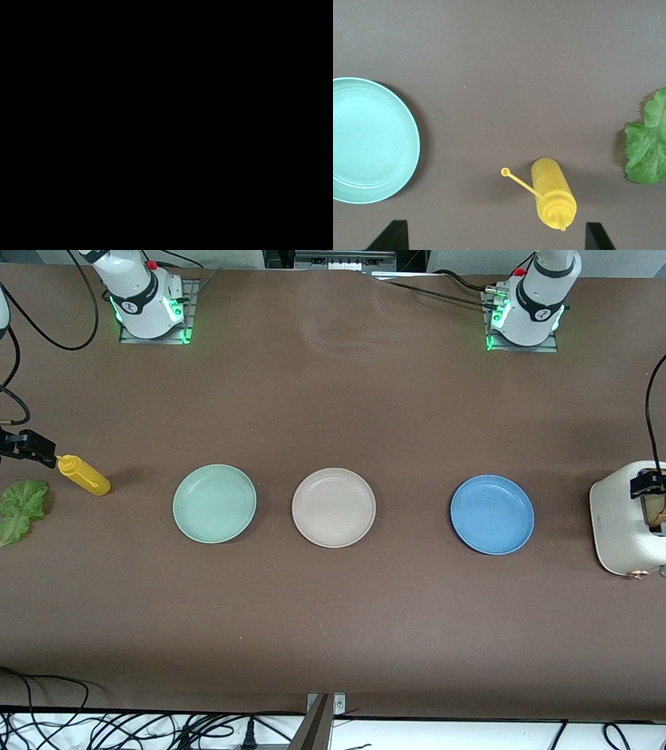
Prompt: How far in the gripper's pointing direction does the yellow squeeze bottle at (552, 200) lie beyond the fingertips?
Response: About 18 centimetres.

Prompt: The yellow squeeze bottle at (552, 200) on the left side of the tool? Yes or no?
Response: No.

